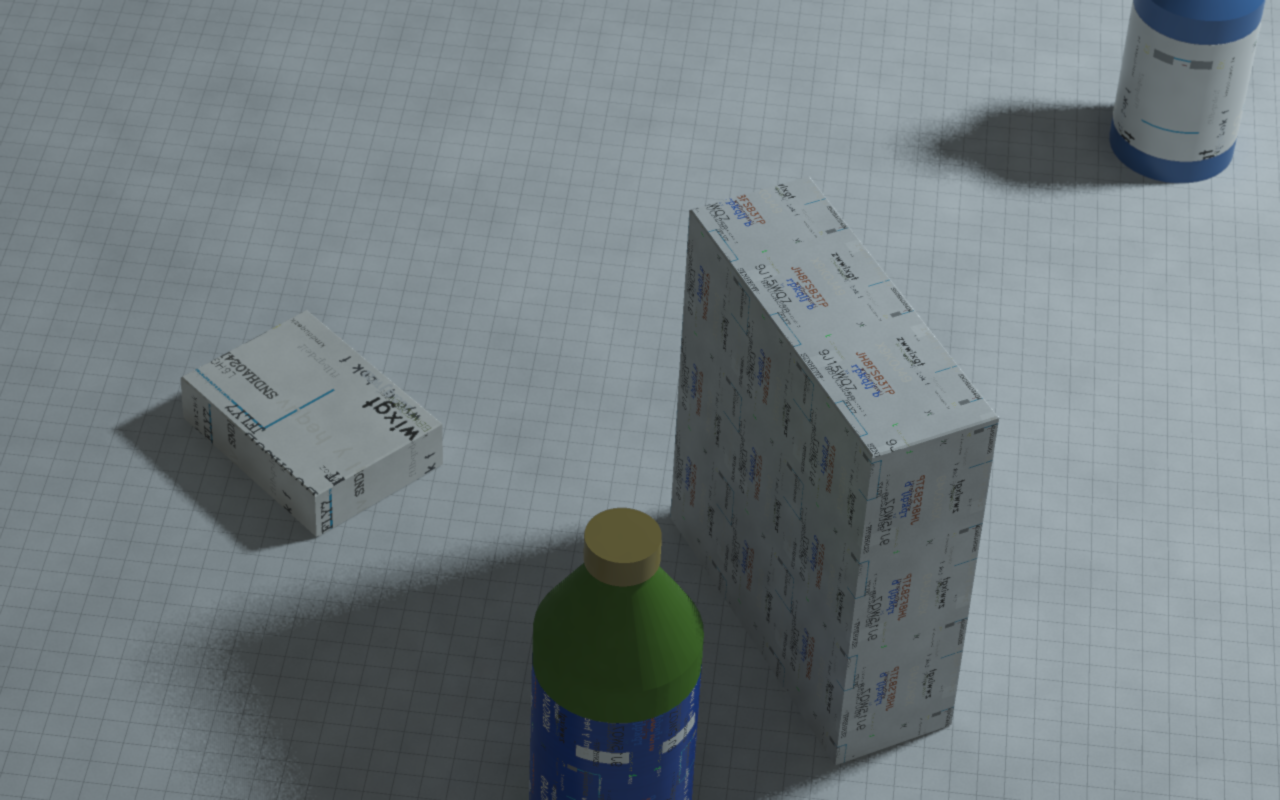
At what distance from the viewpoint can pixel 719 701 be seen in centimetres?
144.7

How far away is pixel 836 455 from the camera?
1.326 m

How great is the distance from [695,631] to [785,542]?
11.3cm

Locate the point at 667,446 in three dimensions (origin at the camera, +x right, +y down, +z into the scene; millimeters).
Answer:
(13, 22, 1562)

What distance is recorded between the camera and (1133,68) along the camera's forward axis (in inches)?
66.60

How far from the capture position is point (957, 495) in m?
1.334

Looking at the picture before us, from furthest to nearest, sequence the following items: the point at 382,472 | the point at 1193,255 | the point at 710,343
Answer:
the point at 1193,255, the point at 382,472, the point at 710,343

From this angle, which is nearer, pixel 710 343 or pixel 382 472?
pixel 710 343

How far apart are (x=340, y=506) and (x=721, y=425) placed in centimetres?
19.2

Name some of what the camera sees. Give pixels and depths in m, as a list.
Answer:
- bottle [615,672]: 1.282 m

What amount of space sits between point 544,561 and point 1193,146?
43.6 cm

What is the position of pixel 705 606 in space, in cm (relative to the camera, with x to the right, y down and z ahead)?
(3.0, 9.3, 148.8)

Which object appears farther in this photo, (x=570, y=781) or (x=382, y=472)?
(x=382, y=472)

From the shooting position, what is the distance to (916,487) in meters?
1.318

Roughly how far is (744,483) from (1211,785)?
24.0cm

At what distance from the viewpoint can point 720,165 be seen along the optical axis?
1716mm

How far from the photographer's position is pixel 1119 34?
5.943 ft

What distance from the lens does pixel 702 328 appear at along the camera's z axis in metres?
1.423
